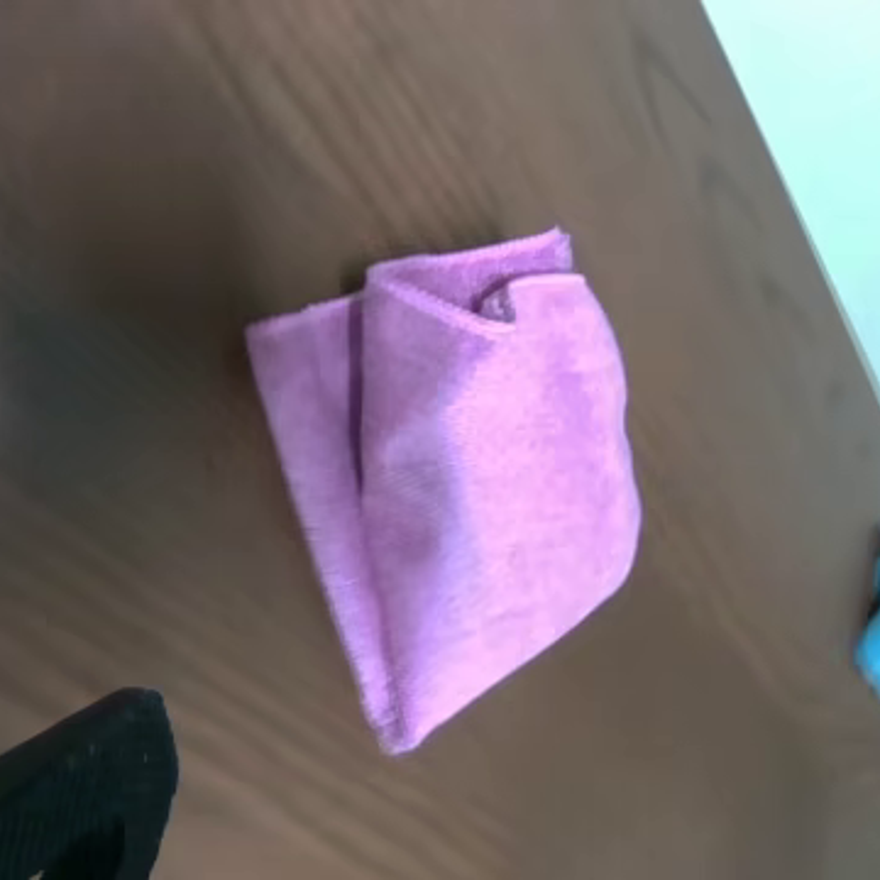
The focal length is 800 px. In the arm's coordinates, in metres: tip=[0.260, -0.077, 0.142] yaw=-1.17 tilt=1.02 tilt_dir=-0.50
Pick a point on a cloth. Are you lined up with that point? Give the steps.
Cloth: pixel (443, 380)
Going straight down, the gripper lands at: (22, 619)
Offset right in the picture ≈ 0.094 m
Offset up in the picture ≈ 0.066 m
Picture right, in the arm's axes = (cos(yaw), sin(yaw)) = (cos(-1.17), sin(-1.17)) = (0.390, -0.921)
Picture up, in the arm's axes = (-sin(yaw), cos(yaw)) = (0.921, 0.390)
Move = offset right × picture right + offset up × picture up = 0.094 × (0.390, -0.921) + 0.066 × (0.921, 0.390) = (0.097, -0.061) m
Goal = tip + move = (0.260, -0.077) + (0.097, -0.061) = (0.357, -0.138) m
Length of the move = √(0.097² + (-0.061)²) = 0.115 m
Lined up (within 0.02 m)? 0.115 ≥ 0.02, so no
